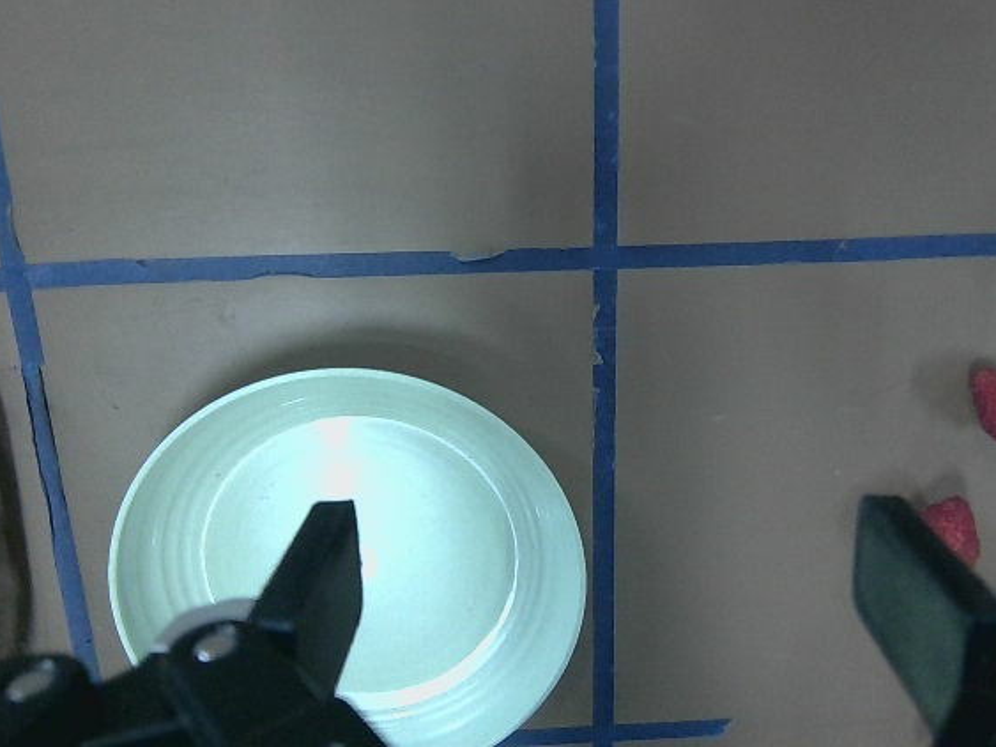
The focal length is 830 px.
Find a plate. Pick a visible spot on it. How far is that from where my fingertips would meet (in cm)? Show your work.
Where the fingertips would meet: at (605, 520), depth ≈ 15.9 cm
Plate: at (471, 551), depth ≈ 36.6 cm
Forward = object depth − fingertip depth = 36.6 − 15.9 = 20.7 cm
Right of the fingertips ≈ -4.5 cm
Down from the fingertips ≈ 6.4 cm
Straight-line distance = √(forward² + right² + down²) = √(20.7² + (-4.5)² + 6.4²) = 22.1 cm
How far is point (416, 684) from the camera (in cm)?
38.1
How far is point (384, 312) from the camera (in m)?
0.34
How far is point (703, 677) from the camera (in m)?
0.40
